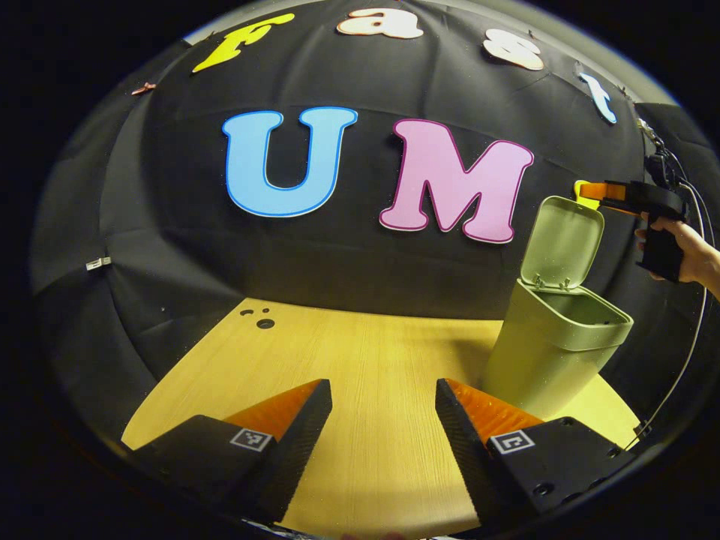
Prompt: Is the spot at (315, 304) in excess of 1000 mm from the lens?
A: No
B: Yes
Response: A

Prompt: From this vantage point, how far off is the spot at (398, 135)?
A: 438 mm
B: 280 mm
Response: A

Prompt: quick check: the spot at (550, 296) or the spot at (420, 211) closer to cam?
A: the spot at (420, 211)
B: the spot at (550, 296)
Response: B

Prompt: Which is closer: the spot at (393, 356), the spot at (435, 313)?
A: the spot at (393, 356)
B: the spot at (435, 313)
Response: A

